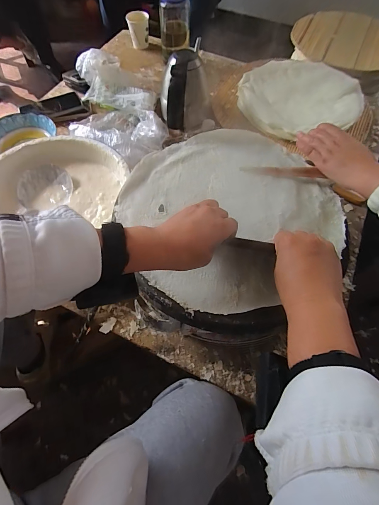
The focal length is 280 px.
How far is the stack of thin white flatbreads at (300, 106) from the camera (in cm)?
80.4
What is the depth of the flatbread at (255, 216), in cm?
45.5
